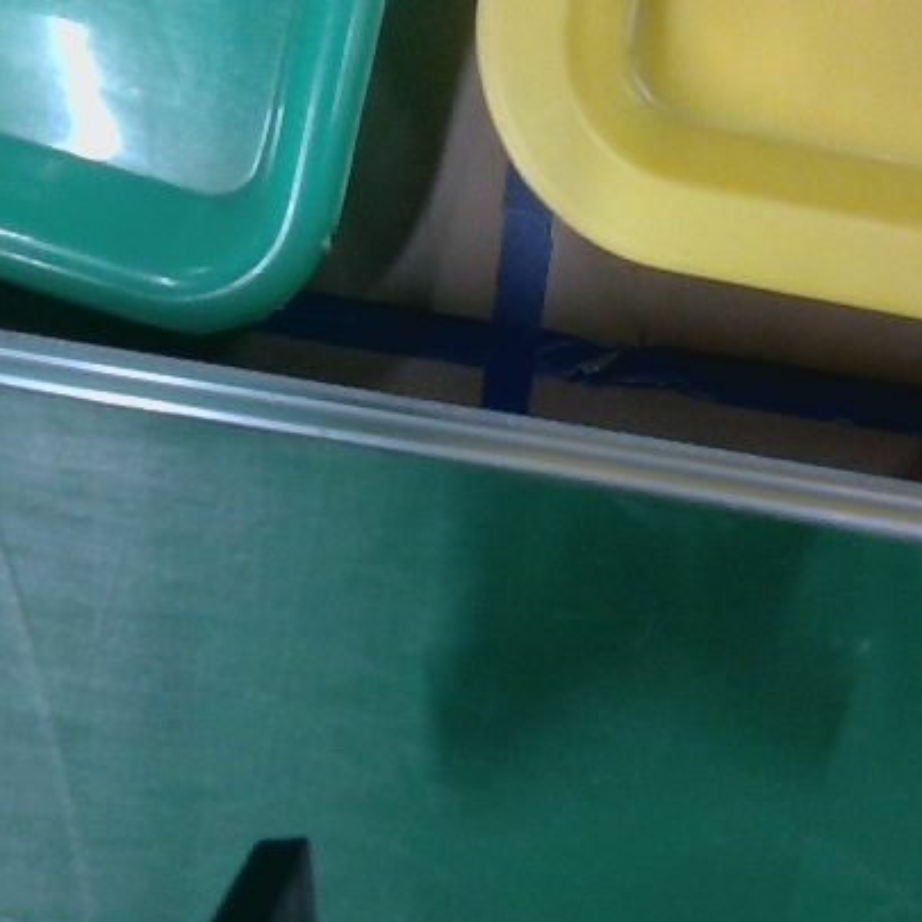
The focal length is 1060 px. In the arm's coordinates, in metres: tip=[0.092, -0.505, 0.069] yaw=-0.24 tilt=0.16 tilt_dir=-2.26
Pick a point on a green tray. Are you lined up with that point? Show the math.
Green tray: pixel (101, 119)
Spot straight below the gripper: (626, 840)
Offset right in the image ≈ -0.099 m
Offset up in the image ≈ 0.113 m
Image right, in the arm's axes = (cos(yaw), sin(yaw)) = (cos(-0.24), sin(-0.24)) = (0.971, -0.238)
Image up, in the arm's axes = (-sin(yaw), cos(yaw)) = (0.238, 0.971)
Move = offset right * image right + offset up * image up = -0.099 * (0.971, -0.238) + 0.113 * (0.238, 0.971) = (-0.069, 0.133) m
New position = tip + move = (0.092, -0.505) + (-0.069, 0.133) = (0.023, -0.372) m
Distance to move = sqrt((-0.069)^2 + 0.133^2) = 0.150 m
Lined up (within 0.02 m)? 0.150 >= 0.02, so no
